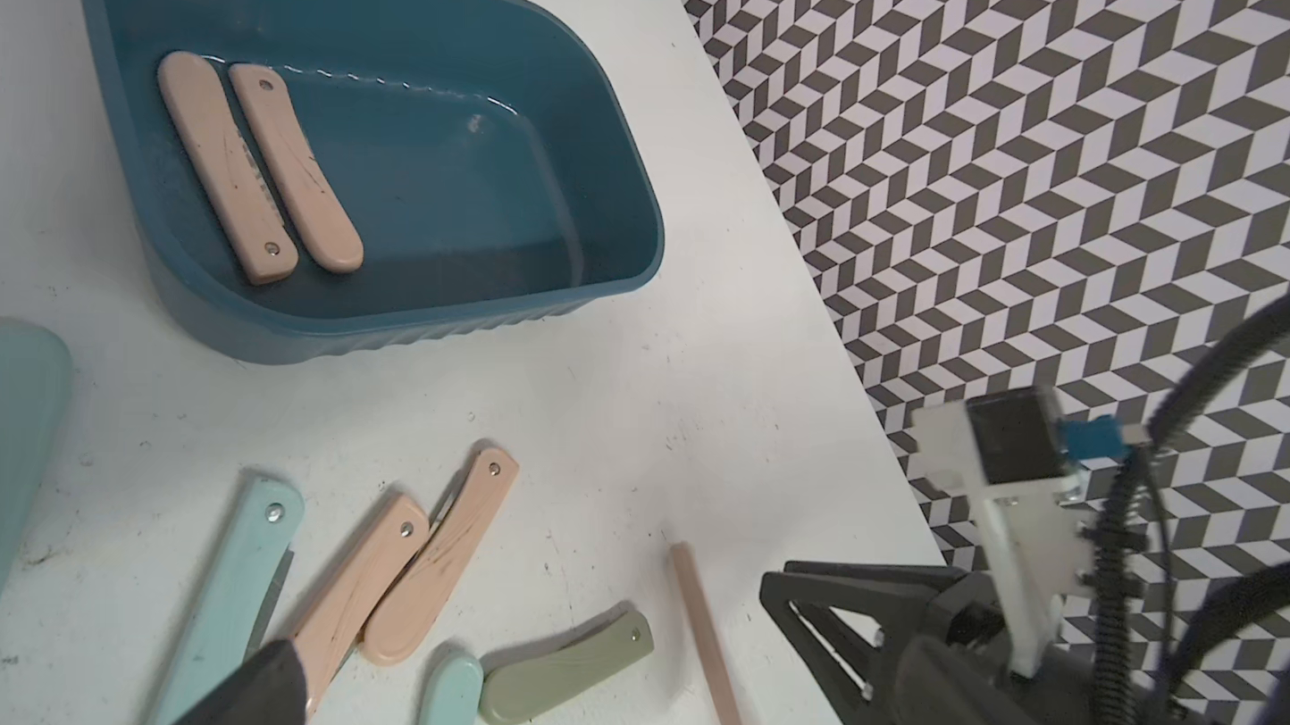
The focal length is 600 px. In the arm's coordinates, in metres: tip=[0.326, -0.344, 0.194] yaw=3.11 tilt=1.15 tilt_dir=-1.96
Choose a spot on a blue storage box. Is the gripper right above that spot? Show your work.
Blue storage box: at (461, 119)
Going straight down, the gripper lands at: (268, 684)
Gap right in the picture ~ 0.037 m
Gap up in the picture ~ 0.284 m
Picture right, in the arm's axes = (cos(yaw), sin(yaw)) = (cos(3.11), sin(3.11)) = (-1.000, 0.032)
Picture up, in the arm's axes = (-sin(yaw), cos(yaw)) = (-0.032, -1.000)
Move = gap right * picture right + gap up * picture up = 0.037 * (-1.000, 0.032) + 0.284 * (-0.032, -1.000) = (-0.046, -0.283) m
Target = tip + move = (0.326, -0.344) + (-0.046, -0.283) = (0.280, -0.627) m
Distance to move = sqrt((-0.046)**2 + (-0.283)**2) = 0.287 m
Lined up (within 0.02 m)? 0.287 >= 0.02, so no
